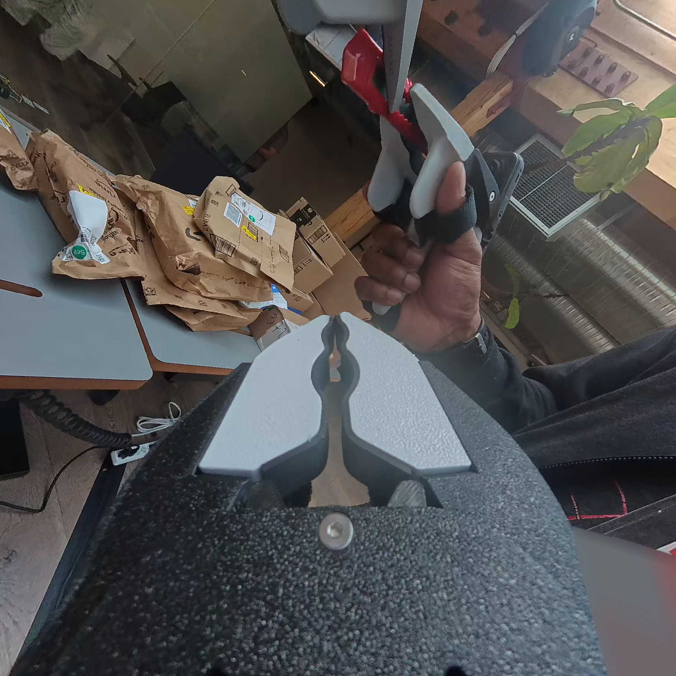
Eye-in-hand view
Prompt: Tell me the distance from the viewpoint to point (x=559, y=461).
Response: 24.5 centimetres.

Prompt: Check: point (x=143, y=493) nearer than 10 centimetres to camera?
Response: Yep.

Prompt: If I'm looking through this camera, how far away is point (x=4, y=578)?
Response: 71.5 centimetres.

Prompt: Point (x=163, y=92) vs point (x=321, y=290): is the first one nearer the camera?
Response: Nope.

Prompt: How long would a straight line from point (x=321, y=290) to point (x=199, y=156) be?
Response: 72.7 centimetres.

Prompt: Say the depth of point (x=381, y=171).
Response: 21.8 centimetres.

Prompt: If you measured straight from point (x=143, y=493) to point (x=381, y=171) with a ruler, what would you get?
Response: 23.8 centimetres.

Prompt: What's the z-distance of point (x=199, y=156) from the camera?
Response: 114.0 centimetres.

